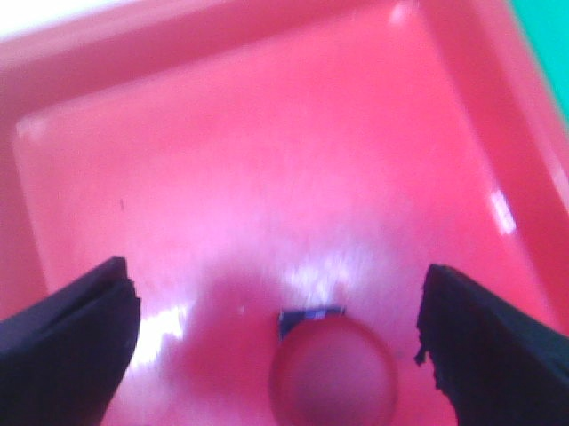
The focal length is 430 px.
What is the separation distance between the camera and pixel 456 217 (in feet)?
0.711

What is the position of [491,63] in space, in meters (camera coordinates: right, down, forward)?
(0.099, -0.062, 0.210)

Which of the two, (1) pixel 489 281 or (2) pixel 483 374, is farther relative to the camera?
(1) pixel 489 281

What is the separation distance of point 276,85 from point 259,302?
4.37 inches

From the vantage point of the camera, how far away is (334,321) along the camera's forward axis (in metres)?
0.133

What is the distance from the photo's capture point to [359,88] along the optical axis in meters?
0.232

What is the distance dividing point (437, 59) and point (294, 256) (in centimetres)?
13.1

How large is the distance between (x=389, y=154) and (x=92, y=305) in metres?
0.172

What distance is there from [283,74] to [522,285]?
15.8cm

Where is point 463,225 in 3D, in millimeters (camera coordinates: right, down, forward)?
(88, 16, 216)

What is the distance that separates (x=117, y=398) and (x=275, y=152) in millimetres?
133

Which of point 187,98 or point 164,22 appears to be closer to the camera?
point 164,22

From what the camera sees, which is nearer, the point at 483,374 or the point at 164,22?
the point at 483,374

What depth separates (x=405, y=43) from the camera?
238mm

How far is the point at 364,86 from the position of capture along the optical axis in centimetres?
23.2

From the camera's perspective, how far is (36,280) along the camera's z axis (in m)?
0.199

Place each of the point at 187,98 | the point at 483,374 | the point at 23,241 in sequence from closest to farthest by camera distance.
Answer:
1. the point at 483,374
2. the point at 23,241
3. the point at 187,98

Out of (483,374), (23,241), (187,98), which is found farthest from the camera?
(187,98)

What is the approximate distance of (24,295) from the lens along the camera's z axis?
0.191m

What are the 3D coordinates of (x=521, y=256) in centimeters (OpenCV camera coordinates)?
(11.4, 3.1, 21.2)

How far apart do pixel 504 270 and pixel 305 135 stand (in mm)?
117

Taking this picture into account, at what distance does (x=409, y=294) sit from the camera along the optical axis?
0.678 feet

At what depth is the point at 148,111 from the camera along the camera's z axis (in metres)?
0.224
